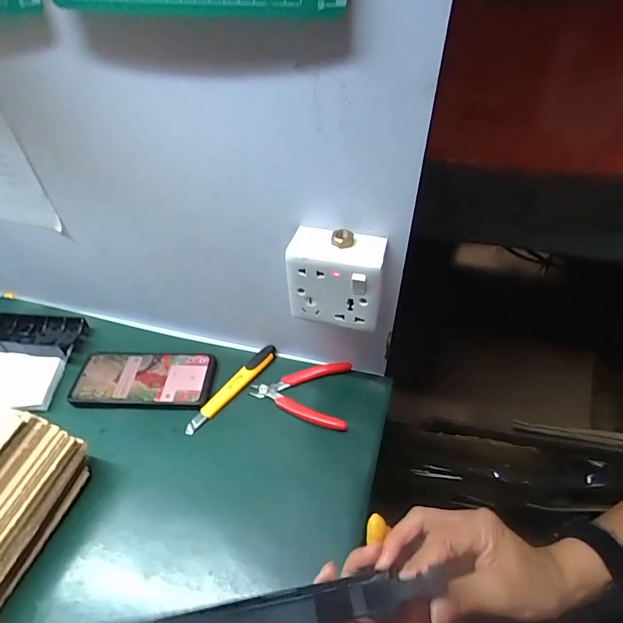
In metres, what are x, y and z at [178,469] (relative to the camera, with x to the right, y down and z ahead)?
(-0.144, 0.171, 0.447)

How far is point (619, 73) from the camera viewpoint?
20.01 inches

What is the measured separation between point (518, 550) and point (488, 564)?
2.6 centimetres

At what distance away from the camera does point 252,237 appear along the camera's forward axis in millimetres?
442

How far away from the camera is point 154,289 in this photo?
1.677ft

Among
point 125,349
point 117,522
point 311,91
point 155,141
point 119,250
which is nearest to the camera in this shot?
point 311,91

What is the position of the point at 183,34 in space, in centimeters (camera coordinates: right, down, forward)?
(-9.0, -19.3, 28.6)

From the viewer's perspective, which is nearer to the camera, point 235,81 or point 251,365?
point 235,81

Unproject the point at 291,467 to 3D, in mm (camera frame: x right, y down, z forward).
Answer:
(-22, 172, 453)

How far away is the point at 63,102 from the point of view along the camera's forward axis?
366mm

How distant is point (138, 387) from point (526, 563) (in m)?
0.428

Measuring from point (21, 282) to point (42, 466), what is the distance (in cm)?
33.2

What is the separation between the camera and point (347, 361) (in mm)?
524

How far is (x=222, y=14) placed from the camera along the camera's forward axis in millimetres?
267

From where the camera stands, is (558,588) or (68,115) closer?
(558,588)

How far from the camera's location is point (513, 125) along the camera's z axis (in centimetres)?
54.9

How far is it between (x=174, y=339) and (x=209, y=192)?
23.7cm

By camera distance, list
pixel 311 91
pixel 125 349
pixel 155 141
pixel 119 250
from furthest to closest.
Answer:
1. pixel 125 349
2. pixel 119 250
3. pixel 155 141
4. pixel 311 91

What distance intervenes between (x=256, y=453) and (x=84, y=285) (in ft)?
1.057

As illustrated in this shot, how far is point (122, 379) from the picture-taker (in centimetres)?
50.8

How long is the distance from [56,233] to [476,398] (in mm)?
849

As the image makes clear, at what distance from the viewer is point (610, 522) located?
349mm

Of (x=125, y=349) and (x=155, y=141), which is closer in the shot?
(x=155, y=141)
